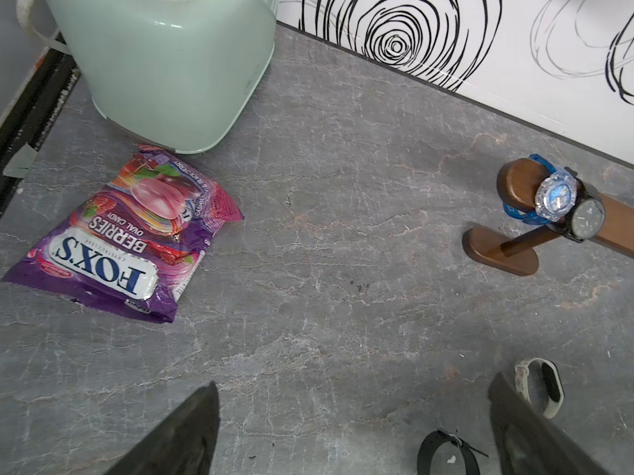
To put the blue watch at (557, 193) at the image centre by sliding the object itself, should it move left or right?
1) right 2) left
2

After a quarter turn clockwise of the image, which of the blue watch at (557, 193) or the white watch at (540, 384) lies closer to the left edge?
1) the white watch 2) the blue watch
1

Taking the blue watch at (557, 193) as zero, is the gripper's sideways error toward the camera's right or left?
1) left 2) right
1

